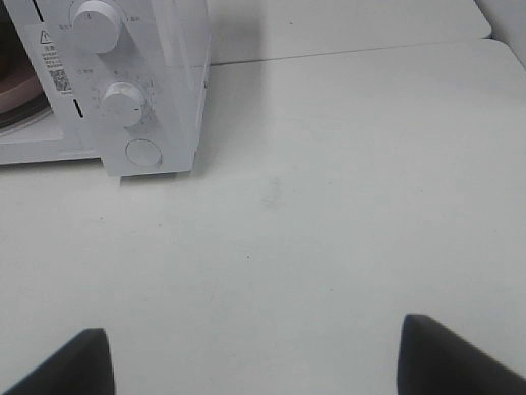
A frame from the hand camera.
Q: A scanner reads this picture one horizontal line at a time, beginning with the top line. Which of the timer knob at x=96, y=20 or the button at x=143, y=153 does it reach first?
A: the timer knob
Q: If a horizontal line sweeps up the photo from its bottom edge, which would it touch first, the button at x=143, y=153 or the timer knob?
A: the button
